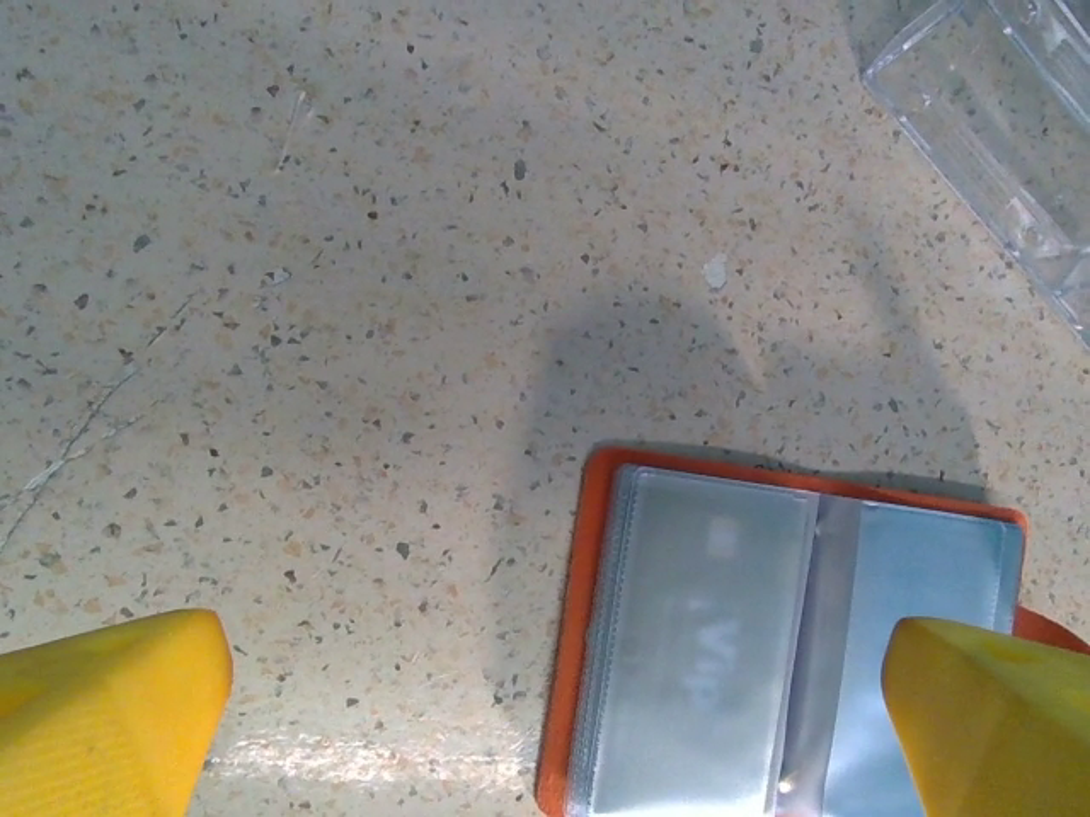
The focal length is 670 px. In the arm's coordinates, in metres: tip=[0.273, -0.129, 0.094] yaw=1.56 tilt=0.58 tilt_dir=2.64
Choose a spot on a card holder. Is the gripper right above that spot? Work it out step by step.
Card holder: at (784, 647)
Going straight down, the gripper lands at: (462, 548)
Error right in the picture ≈ 0.088 m
Error up in the picture ≈ -0.030 m
Picture right, in the arm's axes = (cos(yaw), sin(yaw)) = (cos(1.56), sin(1.56)) = (0.011, 1.000)
Picture up, in the arm's axes = (-sin(yaw), cos(yaw)) = (-1.000, 0.011)
Move = error right × picture right + error up × picture up = 0.088 × (0.011, 1.000) + (-0.030) × (-1.000, 0.011) = (0.031, 0.088) m
New position = tip + move = (0.273, -0.129) + (0.031, 0.088) = (0.304, -0.041) m
Length of the move = √(0.031² + 0.088²) = 0.093 m
Lined up (within 0.02 m)? 0.093 ≥ 0.02, so no
